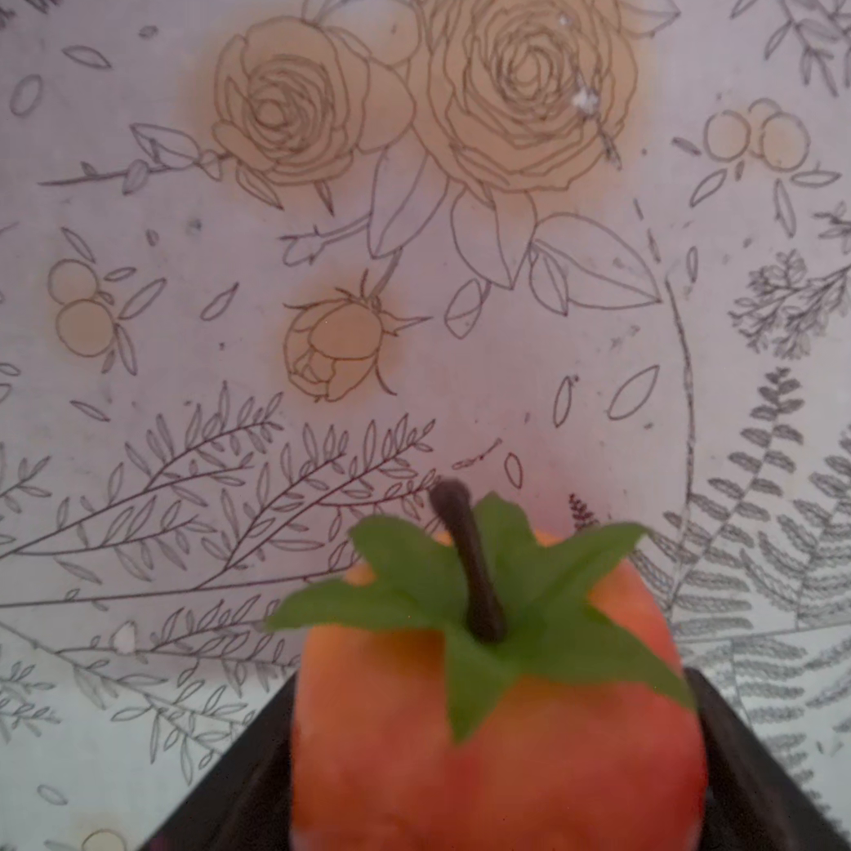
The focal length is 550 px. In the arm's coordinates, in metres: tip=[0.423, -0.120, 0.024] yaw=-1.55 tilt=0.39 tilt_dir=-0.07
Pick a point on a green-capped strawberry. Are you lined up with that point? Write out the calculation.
Green-capped strawberry: at (504, 755)
Where the gripper would land: (495, 648)
Offset right in the image ≈ -0.001 m
Offset up in the image ≈ 0.014 m (measured parallel to the ground, though from here the point appears below the landing spot)
Image right, in the arm's axes = (cos(yaw), sin(yaw)) = (cos(-1.55), sin(-1.55)) = (0.021, -1.000)
Image up, in the arm's axes = (-sin(yaw), cos(yaw)) = (1.000, 0.021)
Move = offset right × image right + offset up × image up = -0.001 × (0.021, -1.000) + 0.014 × (1.000, 0.021) = (0.014, 0.001) m
New position = tip + move = (0.423, -0.120) + (0.014, 0.001) = (0.437, -0.119) m
Length of the move = √(0.014² + 0.001²) = 0.014 m
Lined up (within 0.02 m)? 0.014 < 0.02, so yes
